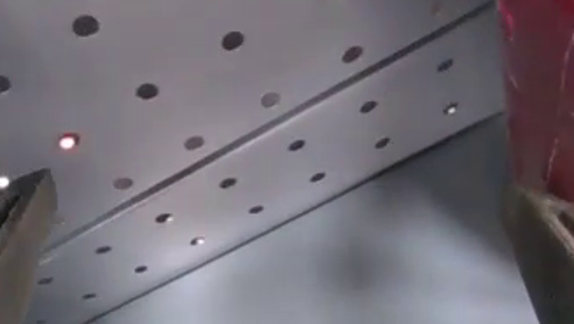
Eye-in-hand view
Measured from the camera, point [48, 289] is 7.2 in away.
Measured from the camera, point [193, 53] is 5.2 in away.
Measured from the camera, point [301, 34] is 5.5 in away.
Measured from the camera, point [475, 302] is 7.1 in away.
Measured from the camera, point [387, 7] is 5.7 in away.
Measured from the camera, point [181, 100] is 5.6 in away.
